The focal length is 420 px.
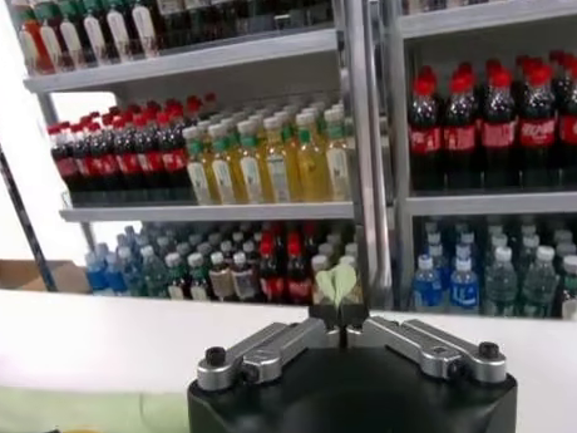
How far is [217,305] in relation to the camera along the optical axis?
0.451 m

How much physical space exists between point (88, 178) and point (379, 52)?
2.847ft

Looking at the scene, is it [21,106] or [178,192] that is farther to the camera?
[21,106]

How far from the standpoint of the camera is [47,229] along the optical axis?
2.300 meters

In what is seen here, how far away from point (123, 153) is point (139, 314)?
746mm

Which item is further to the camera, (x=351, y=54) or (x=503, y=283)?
(x=503, y=283)

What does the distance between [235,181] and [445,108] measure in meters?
0.511

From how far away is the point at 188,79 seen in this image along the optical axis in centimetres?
132.8

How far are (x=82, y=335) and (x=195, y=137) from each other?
662mm

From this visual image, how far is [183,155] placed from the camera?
105.9 cm

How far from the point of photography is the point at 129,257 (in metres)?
1.224

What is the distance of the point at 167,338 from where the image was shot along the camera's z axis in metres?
0.414

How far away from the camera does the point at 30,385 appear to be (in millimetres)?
385

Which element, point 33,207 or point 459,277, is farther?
point 33,207

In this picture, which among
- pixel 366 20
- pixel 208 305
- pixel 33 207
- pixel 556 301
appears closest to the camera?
pixel 208 305

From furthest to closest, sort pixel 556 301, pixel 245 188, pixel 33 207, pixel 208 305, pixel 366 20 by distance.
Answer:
pixel 33 207, pixel 245 188, pixel 556 301, pixel 366 20, pixel 208 305

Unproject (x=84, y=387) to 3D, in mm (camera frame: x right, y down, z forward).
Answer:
(-172, 145, 368)

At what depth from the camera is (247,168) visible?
99.4 centimetres

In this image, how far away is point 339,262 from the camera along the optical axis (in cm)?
103.1

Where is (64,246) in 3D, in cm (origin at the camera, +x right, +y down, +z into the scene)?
(-117.4, 15.9, 230.7)

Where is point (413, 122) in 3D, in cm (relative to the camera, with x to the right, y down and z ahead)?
(25.2, -18.9, 81.8)

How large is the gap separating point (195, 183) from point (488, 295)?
739 mm

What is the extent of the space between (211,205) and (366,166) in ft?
1.492
